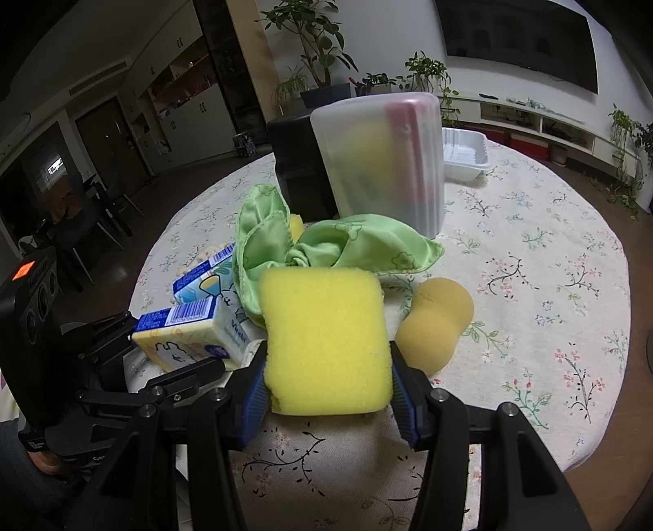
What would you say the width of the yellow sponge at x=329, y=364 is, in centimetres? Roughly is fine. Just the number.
5
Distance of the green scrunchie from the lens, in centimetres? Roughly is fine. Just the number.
13
